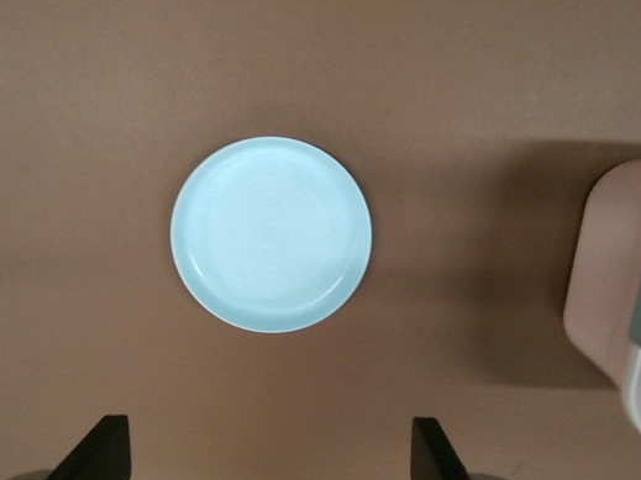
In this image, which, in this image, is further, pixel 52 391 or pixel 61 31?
pixel 52 391

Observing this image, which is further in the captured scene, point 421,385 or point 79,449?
point 421,385

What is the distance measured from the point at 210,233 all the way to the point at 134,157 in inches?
3.89

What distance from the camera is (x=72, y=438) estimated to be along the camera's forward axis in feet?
1.617

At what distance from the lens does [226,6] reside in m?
0.418

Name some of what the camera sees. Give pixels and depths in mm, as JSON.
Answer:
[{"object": "blue plate", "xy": [269, 235], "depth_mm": 456}]

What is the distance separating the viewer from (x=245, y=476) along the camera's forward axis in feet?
1.696

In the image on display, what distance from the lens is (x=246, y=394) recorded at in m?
0.496

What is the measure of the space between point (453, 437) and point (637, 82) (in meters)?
0.398

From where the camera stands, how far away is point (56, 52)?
0.415 m

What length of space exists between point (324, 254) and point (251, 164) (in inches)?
4.30

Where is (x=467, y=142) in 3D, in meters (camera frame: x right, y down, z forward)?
(0.137, -0.091, 0.458)

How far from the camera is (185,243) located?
1.472ft

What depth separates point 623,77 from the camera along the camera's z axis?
456 millimetres

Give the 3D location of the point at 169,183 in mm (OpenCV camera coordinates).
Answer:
(-141, -53, 446)

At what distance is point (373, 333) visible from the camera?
49.2cm

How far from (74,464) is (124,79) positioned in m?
0.386

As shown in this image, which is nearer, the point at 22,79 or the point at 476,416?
the point at 22,79
